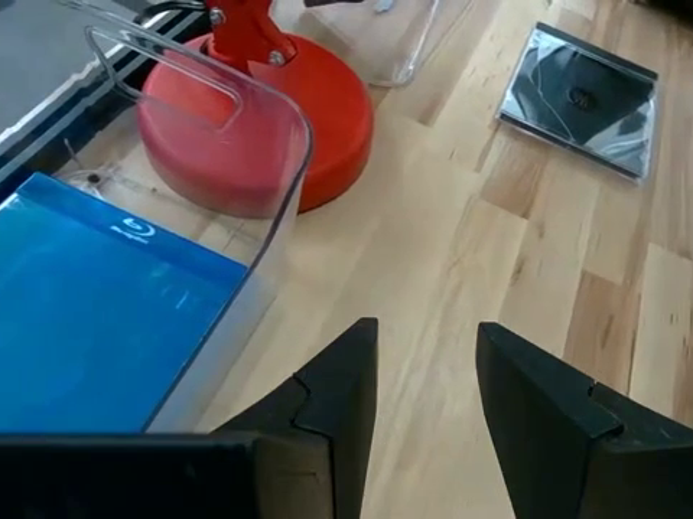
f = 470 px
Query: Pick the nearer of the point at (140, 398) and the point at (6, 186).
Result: The point at (140, 398).
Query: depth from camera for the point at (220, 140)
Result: Approximately 28.7 centimetres.
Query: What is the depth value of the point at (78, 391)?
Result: Approximately 22.2 centimetres.
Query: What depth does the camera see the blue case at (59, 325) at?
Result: Approximately 23.5 centimetres.
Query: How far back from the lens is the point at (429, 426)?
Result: Approximately 24.2 centimetres.
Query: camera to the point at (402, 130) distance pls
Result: Approximately 34.8 centimetres.
